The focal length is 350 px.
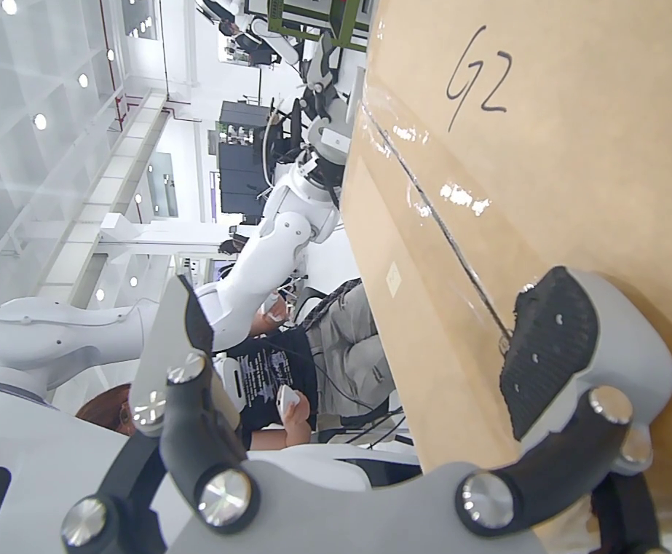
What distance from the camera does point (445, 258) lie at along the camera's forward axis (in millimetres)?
163

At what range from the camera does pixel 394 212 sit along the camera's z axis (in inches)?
8.74

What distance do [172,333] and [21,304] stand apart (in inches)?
23.46

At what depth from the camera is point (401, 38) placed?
0.20 metres

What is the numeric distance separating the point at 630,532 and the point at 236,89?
709.6cm

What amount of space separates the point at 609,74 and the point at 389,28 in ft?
0.58

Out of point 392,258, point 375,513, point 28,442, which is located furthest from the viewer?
point 28,442

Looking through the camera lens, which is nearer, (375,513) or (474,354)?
(375,513)

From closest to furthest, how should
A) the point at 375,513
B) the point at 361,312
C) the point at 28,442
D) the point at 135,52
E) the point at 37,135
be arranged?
the point at 375,513, the point at 28,442, the point at 361,312, the point at 37,135, the point at 135,52

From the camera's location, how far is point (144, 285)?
567.8cm

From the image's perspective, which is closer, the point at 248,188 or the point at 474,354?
the point at 474,354

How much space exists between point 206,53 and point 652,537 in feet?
23.71

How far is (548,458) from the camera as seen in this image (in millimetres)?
59

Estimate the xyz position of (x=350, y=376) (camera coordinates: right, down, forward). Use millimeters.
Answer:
(40, 298, 1043)

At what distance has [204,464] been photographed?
2.62 inches

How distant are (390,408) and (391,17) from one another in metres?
1.05

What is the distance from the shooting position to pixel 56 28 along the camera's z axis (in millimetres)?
4657

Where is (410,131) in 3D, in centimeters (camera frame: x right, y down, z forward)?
(4.1, -8.3, 19.2)

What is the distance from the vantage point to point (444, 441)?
17.4 centimetres

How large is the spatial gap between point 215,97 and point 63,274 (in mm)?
3685

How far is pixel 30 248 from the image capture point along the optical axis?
15.196 feet

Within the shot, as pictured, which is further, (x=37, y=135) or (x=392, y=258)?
(x=37, y=135)

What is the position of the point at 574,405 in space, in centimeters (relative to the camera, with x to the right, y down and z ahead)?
(4.7, 2.6, 6.4)
